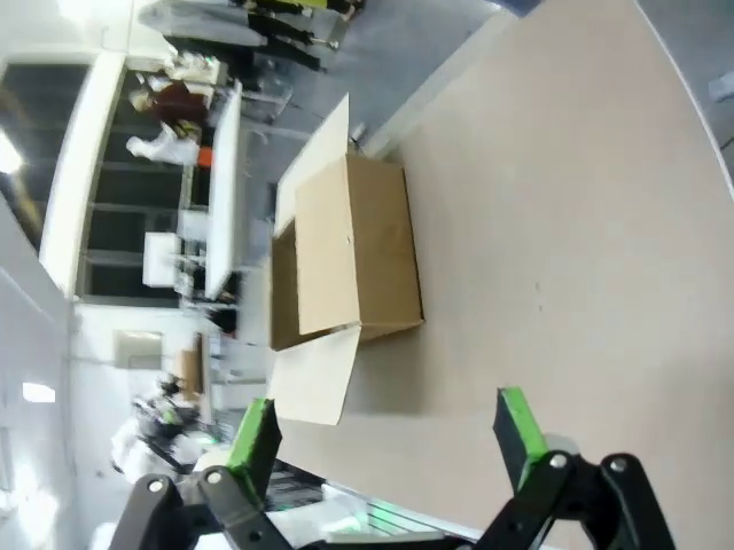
From where the picture was taken, the surface at (727, 288) is about 0.237 meters away.
From where the picture was taken, the surface at (45, 489) is about 3.382 meters away.
From where the picture was taken, the surface at (73, 18) is about 4.066 meters away.
From where the picture was taken, the surface at (457, 156) is about 0.529 meters away.
From where the picture was taken, the surface at (710, 174) is about 0.246 meters away.
